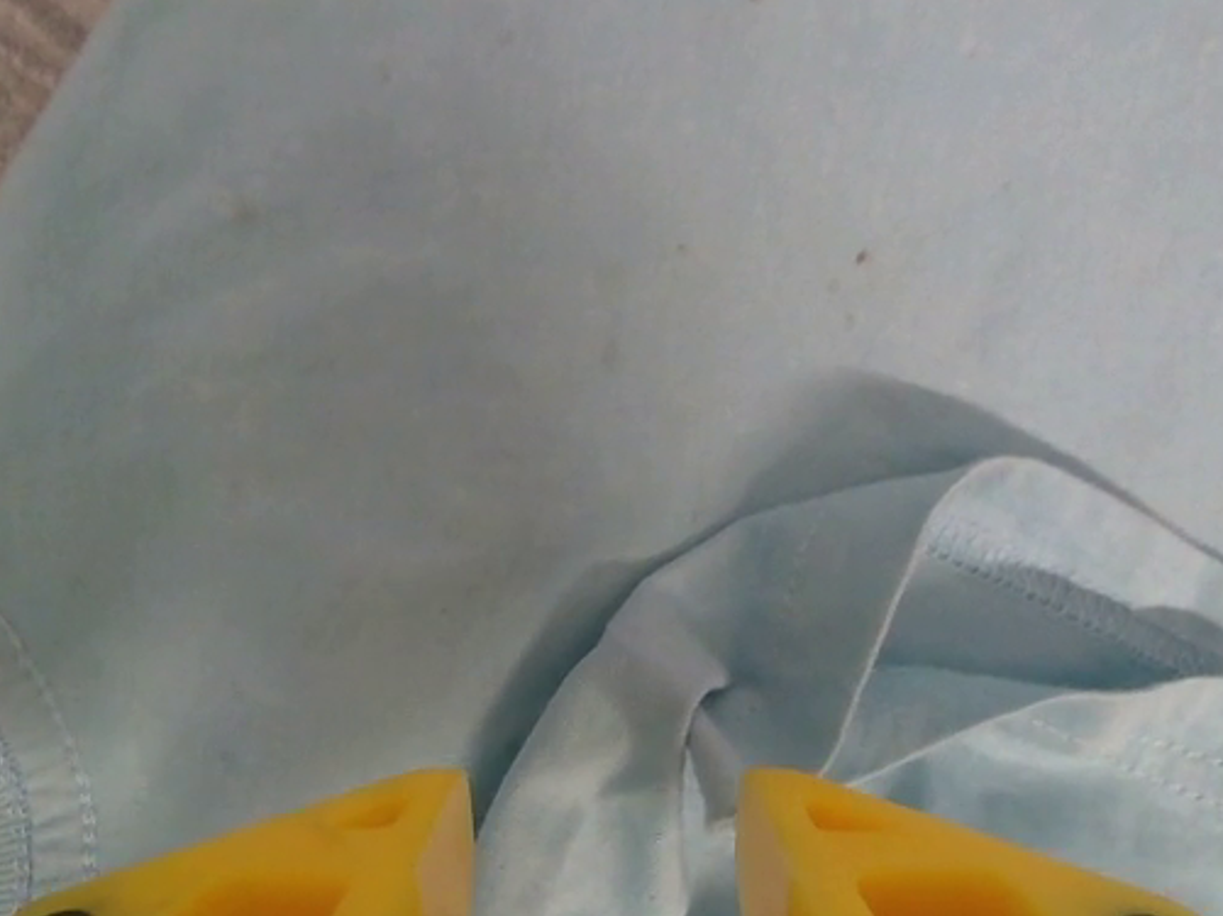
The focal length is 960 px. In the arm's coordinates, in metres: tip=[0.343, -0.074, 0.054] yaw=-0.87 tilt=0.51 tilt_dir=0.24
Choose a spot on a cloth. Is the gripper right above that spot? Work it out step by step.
Cloth: at (401, 401)
Where the gripper would land: (538, 725)
Gap right in the image ≈ -0.017 m
Gap up in the image ≈ 0.043 m
Image right, in the arm's axes = (cos(yaw), sin(yaw)) = (cos(-0.87), sin(-0.87)) = (0.645, -0.764)
Image up, in the arm's axes = (-sin(yaw), cos(yaw)) = (0.764, 0.645)
Move = gap right × image right + gap up × image up = -0.017 × (0.645, -0.764) + 0.043 × (0.764, 0.645) = (0.022, 0.041) m
Target = tip + move = (0.343, -0.074) + (0.022, 0.041) = (0.365, -0.033) m
Distance to move = √(0.022² + 0.041²) = 0.047 m
Lined up (within 0.02 m)? 0.047 ≥ 0.02, so no
